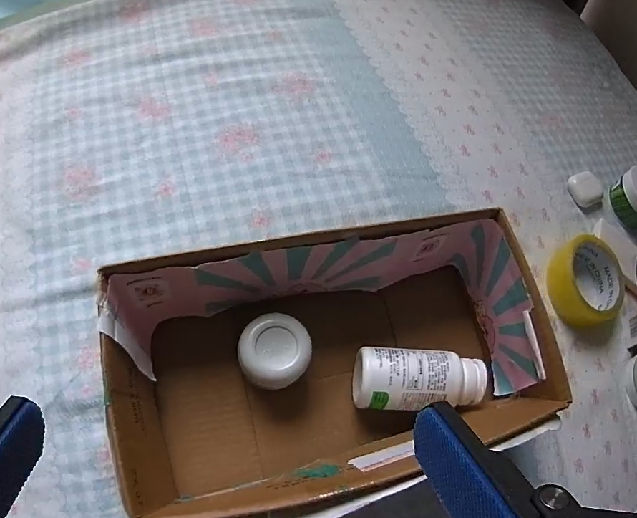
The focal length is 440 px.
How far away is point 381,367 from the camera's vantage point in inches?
12.87

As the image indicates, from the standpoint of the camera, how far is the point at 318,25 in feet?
1.818

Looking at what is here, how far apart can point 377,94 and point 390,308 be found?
0.880 ft

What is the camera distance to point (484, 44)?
1.972ft

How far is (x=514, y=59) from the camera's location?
600mm

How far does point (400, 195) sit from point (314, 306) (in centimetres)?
15.3

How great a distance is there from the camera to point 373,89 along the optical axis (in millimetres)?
513

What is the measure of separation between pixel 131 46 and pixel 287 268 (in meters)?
0.392

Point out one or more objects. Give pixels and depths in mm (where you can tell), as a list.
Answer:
- checked blue-and-pink sheet (16, 198): 385 mm
- white lid (635, 195)
- white jar (274, 352): 321 mm
- white earbud case (585, 188): 492 mm
- white pill bottle (417, 378): 325 mm
- yellow tape roll (582, 280)

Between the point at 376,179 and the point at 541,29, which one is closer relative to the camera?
the point at 376,179

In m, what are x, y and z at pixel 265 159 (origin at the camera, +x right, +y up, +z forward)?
(-0.053, 0.103, 0.445)

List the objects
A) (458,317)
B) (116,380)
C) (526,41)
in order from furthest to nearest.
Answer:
(526,41), (458,317), (116,380)

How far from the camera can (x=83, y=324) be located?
0.347 meters

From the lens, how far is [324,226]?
424mm

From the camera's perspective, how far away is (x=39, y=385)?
0.315 metres

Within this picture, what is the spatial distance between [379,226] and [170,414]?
0.220 m

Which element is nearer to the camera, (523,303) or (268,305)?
(523,303)

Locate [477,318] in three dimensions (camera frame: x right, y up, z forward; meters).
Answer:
(0.151, -0.053, 0.395)
